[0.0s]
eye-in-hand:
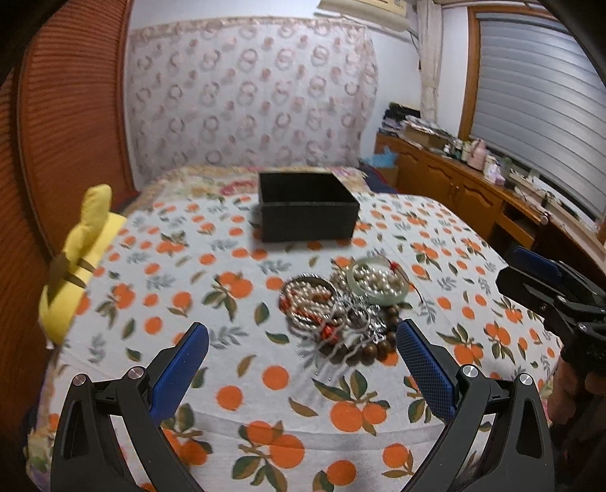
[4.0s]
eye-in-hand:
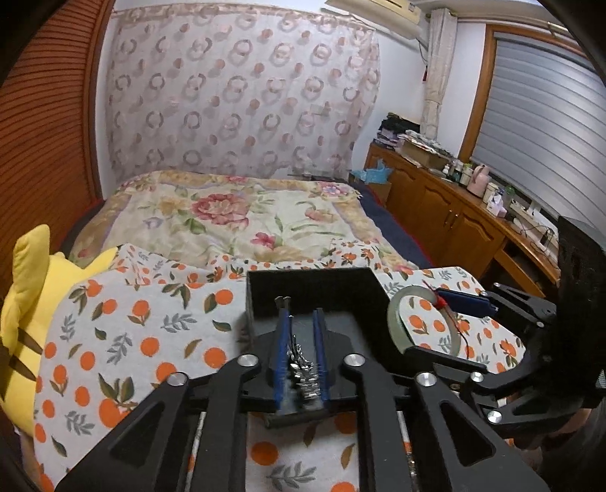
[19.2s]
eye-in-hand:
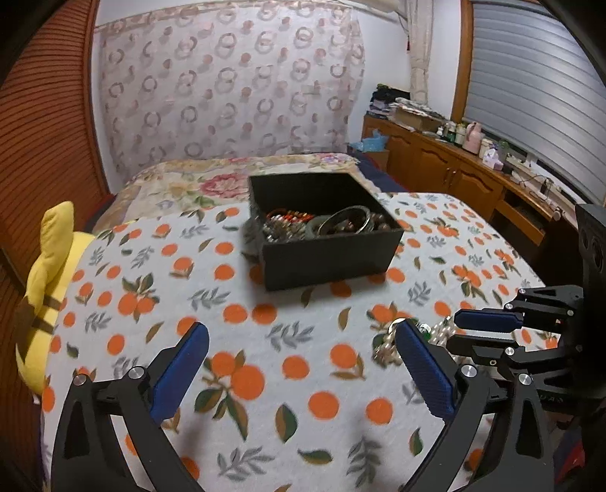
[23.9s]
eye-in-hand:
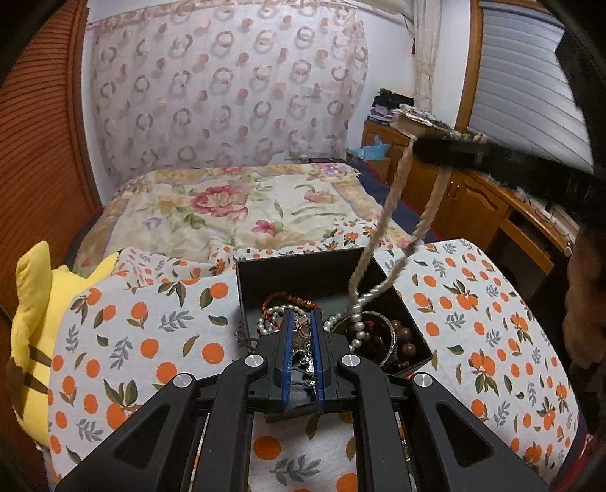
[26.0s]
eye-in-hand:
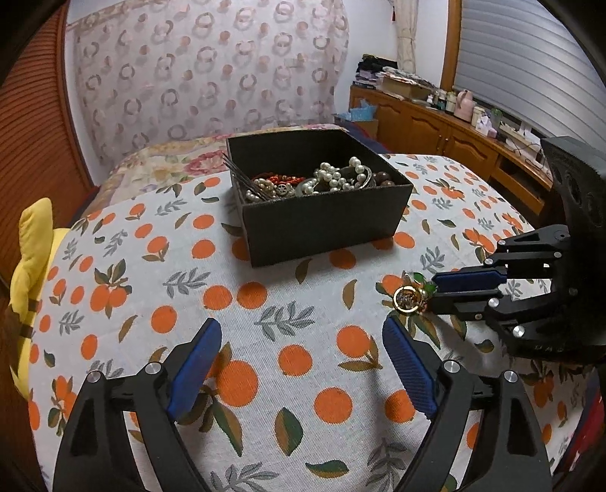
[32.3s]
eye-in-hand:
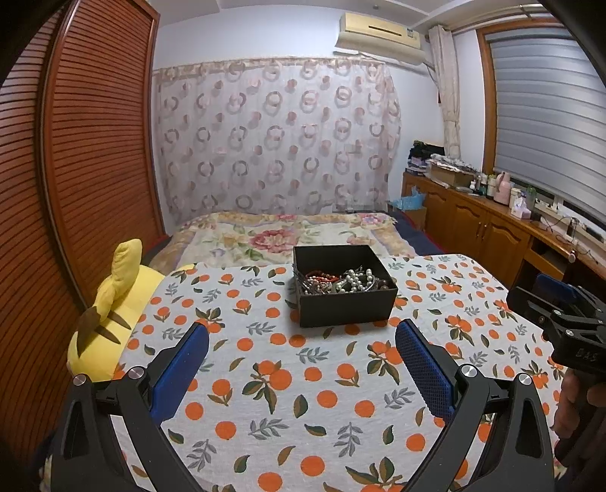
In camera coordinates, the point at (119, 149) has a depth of 689 mm.
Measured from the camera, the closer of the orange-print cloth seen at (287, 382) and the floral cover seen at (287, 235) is the orange-print cloth.
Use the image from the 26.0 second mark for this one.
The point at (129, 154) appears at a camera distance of 1433 mm.
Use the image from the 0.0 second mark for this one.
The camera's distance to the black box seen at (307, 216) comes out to 288 mm.
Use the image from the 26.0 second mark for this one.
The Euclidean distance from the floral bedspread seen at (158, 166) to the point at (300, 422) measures 1146 mm.
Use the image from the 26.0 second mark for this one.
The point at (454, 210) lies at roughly 242 mm from the camera.
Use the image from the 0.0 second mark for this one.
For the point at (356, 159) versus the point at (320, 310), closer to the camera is the point at (320, 310).
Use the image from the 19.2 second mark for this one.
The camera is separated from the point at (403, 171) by 1665 mm.
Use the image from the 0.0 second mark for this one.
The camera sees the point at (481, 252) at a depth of 343 mm.
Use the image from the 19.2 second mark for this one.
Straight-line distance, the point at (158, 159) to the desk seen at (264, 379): 2130 mm.
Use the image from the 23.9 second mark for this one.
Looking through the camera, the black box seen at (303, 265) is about 216 mm away.
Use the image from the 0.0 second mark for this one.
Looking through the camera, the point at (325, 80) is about 1659 mm away.
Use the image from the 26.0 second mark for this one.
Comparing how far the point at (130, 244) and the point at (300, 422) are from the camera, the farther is the point at (130, 244).
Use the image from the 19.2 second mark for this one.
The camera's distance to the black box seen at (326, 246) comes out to 183 mm.
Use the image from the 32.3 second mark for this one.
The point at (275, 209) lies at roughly 2185 mm from the camera.
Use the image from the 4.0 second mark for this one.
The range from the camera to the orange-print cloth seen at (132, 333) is 178 mm.
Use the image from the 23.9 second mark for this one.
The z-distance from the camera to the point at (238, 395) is 62 mm.
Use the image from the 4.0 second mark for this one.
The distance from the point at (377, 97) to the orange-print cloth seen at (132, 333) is 2355 mm.
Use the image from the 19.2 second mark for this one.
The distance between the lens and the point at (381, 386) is 145 mm.
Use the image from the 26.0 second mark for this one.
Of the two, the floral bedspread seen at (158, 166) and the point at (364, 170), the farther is the floral bedspread seen at (158, 166).
